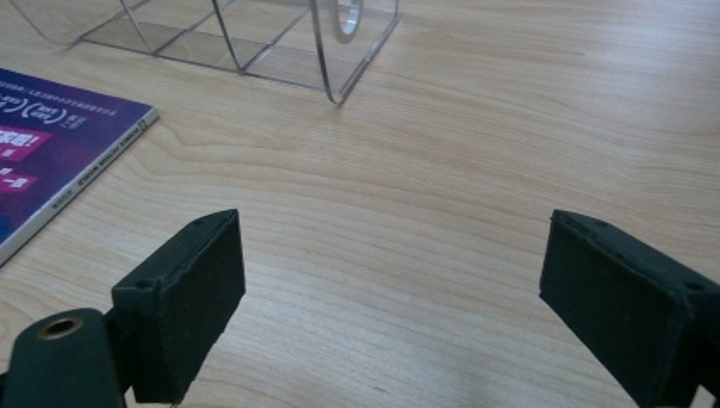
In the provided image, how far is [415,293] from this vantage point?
0.497 feet

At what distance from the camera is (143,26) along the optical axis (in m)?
0.30

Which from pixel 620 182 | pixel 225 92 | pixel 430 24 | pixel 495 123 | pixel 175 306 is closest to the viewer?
pixel 175 306

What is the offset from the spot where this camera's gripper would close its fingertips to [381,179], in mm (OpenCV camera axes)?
(3, -21, 77)

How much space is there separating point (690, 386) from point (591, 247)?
26 millimetres

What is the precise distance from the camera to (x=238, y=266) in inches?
3.45

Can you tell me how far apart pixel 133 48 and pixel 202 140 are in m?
0.13

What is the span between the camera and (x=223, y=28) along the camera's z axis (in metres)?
0.27

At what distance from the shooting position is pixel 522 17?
0.942 feet

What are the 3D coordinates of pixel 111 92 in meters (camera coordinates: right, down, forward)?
(-0.168, -0.076, 0.248)

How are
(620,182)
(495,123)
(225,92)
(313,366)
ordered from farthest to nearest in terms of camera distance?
(225,92) > (495,123) > (620,182) > (313,366)

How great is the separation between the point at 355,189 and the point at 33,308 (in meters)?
0.15

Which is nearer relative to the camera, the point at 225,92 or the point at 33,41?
the point at 225,92

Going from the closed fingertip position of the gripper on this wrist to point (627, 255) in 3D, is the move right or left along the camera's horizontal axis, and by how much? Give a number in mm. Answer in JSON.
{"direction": "right", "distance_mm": 41}

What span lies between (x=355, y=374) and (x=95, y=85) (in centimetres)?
26.2

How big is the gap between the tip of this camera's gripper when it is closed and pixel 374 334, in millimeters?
51

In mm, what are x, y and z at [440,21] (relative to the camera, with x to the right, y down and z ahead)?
(65, -144, 288)

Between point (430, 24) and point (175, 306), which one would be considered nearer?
point (175, 306)

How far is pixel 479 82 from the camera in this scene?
237 mm

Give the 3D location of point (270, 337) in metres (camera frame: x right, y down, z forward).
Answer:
(-0.034, 0.051, 0.143)

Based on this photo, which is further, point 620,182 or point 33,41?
point 33,41

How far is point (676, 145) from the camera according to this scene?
197 mm

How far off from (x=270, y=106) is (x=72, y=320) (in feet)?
0.62

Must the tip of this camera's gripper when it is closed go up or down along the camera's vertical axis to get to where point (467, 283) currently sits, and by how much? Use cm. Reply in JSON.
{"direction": "down", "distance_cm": 2.4}

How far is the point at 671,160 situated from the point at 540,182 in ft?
0.24

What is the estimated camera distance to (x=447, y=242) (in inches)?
6.52

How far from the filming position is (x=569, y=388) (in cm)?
12.8
